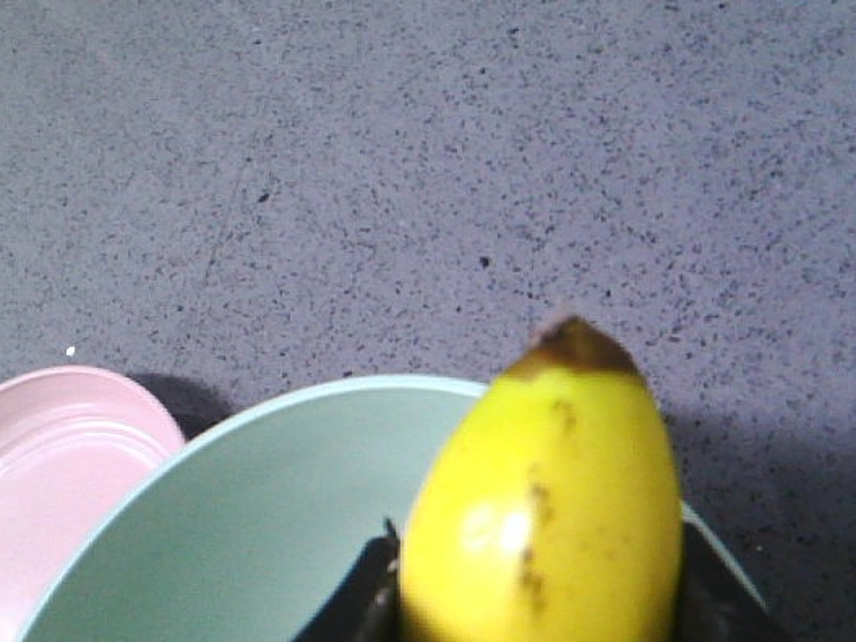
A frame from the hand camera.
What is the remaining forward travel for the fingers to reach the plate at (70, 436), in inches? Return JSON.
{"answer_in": 8.7}

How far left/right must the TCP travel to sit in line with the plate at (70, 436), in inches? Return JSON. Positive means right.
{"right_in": -7.3}

